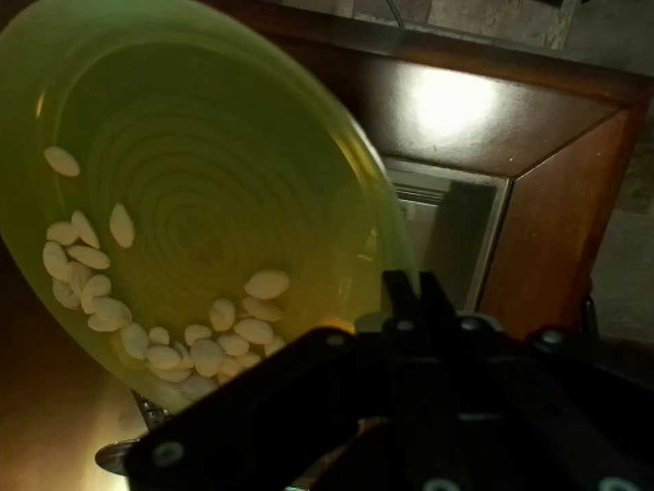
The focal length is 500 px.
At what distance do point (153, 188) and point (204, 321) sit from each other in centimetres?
6.9

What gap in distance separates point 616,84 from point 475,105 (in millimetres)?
104

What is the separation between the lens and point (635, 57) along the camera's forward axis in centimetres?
109.1

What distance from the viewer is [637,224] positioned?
120.4 centimetres

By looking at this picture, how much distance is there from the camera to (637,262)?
4.037ft

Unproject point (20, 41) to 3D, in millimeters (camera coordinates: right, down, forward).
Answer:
(-106, -71, 173)

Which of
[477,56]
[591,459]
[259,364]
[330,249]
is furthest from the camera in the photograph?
[477,56]

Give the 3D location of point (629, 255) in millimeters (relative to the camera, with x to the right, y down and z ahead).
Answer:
(736, 24, 1227)

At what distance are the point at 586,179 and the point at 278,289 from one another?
0.923 ft

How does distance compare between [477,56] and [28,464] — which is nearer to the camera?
[477,56]

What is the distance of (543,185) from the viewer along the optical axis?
15.10 inches

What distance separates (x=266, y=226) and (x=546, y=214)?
0.266 m

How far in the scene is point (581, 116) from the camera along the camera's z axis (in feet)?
1.215

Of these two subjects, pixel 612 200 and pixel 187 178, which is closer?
pixel 187 178

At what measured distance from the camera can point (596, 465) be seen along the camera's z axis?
0.242 ft

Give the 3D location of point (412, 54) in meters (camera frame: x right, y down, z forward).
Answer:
(0.061, -0.136, 0.358)

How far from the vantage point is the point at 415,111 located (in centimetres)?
36.7

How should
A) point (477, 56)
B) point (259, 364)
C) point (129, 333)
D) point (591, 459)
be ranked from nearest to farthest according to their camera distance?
point (591, 459) → point (259, 364) → point (129, 333) → point (477, 56)

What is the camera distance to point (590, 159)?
37.9cm

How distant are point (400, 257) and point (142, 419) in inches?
14.47

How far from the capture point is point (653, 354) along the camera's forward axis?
50.94 inches

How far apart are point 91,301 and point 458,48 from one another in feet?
0.961

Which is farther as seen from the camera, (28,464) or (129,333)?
(28,464)
